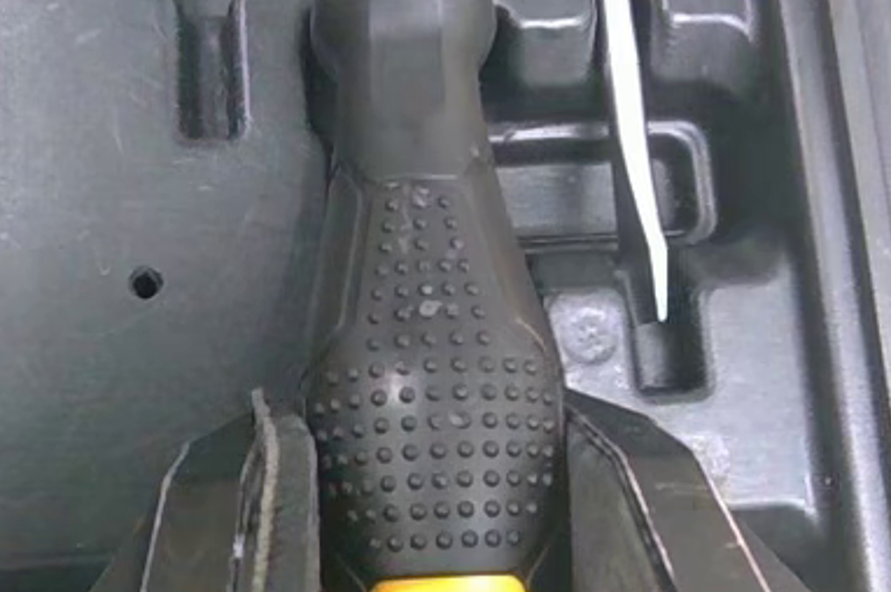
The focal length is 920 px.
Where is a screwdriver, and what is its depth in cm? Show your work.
Location: (432, 383)
Opposite edges: (320, 283), (527, 275)
Size in the image = √((527 - 320)² + (283 - 275)²) = 207 px
True size ≈ 1.9 cm
Depth = focal length · true size / size in the image = 920 · 1.9 / 207 = 8.4 cm
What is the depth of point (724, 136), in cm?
12.2
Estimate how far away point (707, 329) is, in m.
0.111
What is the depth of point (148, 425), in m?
0.107
